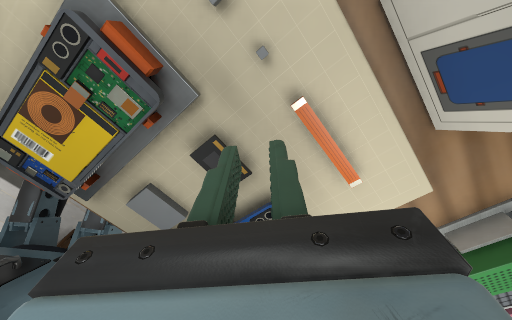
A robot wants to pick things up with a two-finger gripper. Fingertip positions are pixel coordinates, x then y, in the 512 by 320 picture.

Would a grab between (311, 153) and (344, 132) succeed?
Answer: Yes

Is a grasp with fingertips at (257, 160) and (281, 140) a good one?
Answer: No

